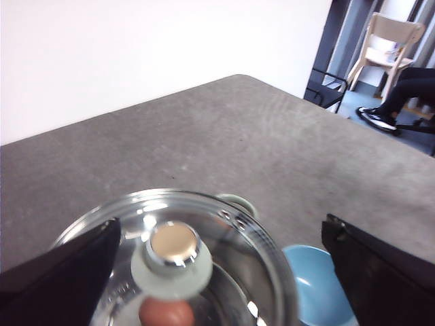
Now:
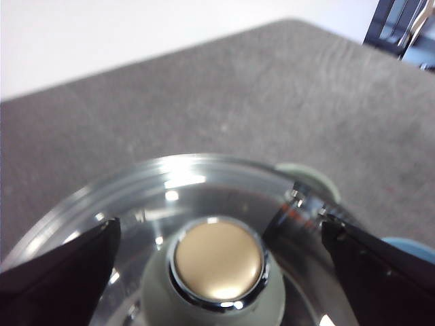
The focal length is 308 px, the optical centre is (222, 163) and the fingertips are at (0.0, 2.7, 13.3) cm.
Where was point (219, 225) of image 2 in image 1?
[175, 226]
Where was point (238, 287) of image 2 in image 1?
[183, 256]
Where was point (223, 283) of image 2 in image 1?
[175, 254]
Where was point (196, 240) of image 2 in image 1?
[162, 234]
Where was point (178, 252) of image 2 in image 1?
[152, 239]
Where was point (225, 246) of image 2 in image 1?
[177, 236]
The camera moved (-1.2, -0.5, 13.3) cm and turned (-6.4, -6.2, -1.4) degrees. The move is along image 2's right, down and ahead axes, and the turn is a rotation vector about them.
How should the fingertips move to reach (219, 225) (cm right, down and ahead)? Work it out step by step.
Same point in image 1: (175, 226)
Lens distortion: small
Without the rotation = (175, 226) rotated by (6.4, 6.2, 1.4) degrees = (208, 190)
Parallax in y = 190 - 225 = -35 px
Pixels from centre = 190 - 163 = 27 px
Depth = (focal length · move down - pixels from centre · move ahead) / parallax = (308 · (-0.5) - 27 · 13.3) / (-35) = (-154 - 359.1) / (-35) = -513.1 / (-35) = 14.7 cm
Right of the camera = (x - centre x) · depth / focal length = (219 - 222) · 14.7 / 308 = -0.1 cm
Down from the camera = (y - centre y) · depth / focal length = (225 - 163) · 14.7 / 308 = 3.0 cm
From the fingertips = (right, down, depth) - fingertips = (-0.1, 3.0, 14.7) - (0.0, 2.7, 13.3) = (-0.1, 0.3, 1.4) cm
Between the fingers? maybe
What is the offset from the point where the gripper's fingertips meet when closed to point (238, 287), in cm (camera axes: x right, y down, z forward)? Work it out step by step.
Same point in image 1: (183, 256)
Lens distortion: small
Without the rotation = (183, 256) rotated by (6.4, 6.2, 1.4) degrees = (215, 218)
Parallax in y = 218 - 287 = -69 px
Pixels from centre = 218 - 163 = 55 px
Depth = (focal length · move down - pixels from centre · move ahead) / parallax = (308 · (-0.5) - 55 · 13.3) / (-69) = (-154 - 731.5) / (-69) = -885.5 / (-69) = 12.8 cm
Right of the camera = (x - centre x) · depth / focal length = (238 - 222) · 12.8 / 308 = 0.7 cm
Down from the camera = (y - centre y) · depth / focal length = (287 - 163) · 12.8 / 308 = 5.2 cm
From the fingertips = (right, down, depth) - fingertips = (0.7, 5.2, 12.8) - (0.0, 2.7, 13.3) = (0.7, 2.5, -0.5) cm
Between the fingers? no
